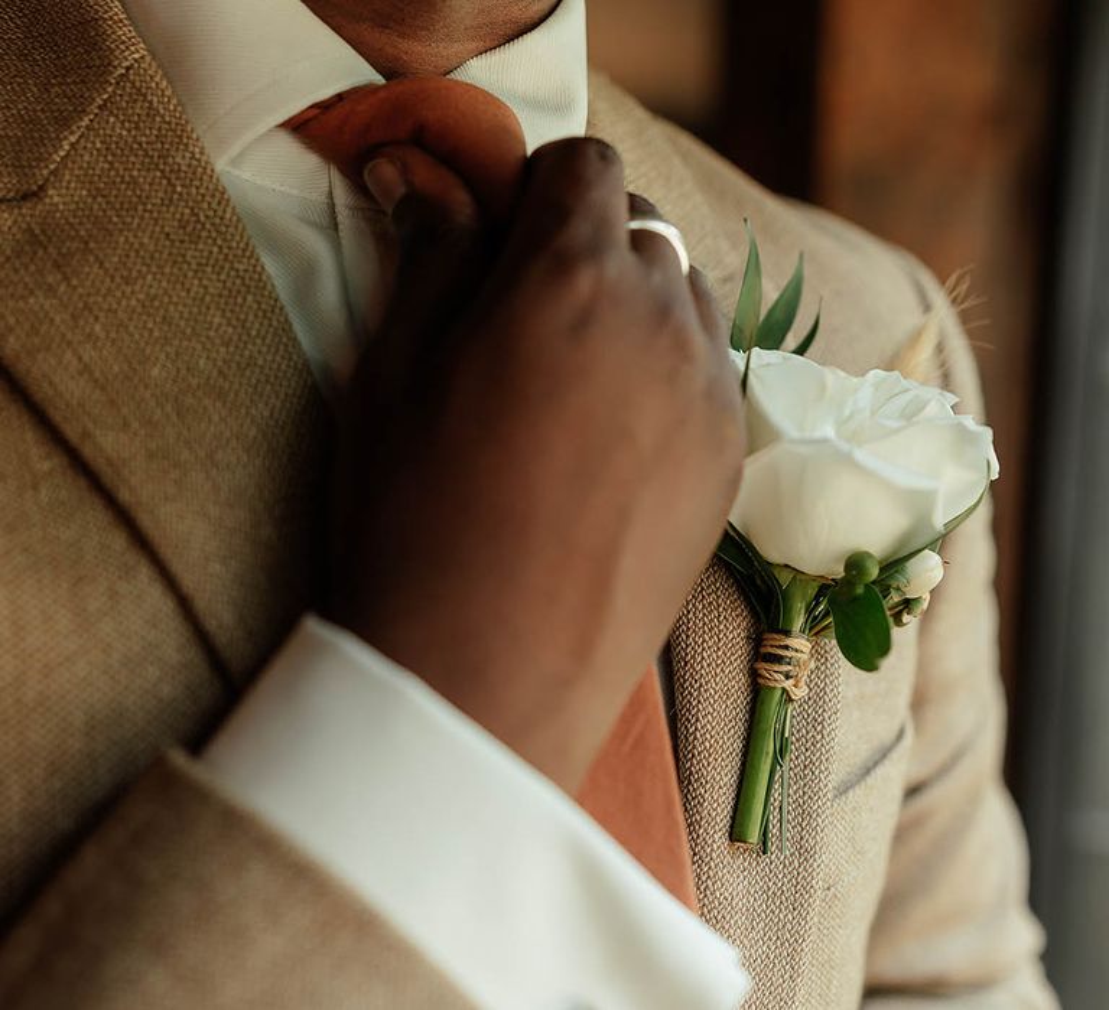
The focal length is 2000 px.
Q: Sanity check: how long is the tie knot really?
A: 54mm.
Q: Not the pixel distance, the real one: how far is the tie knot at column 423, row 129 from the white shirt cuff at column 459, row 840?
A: 162mm.
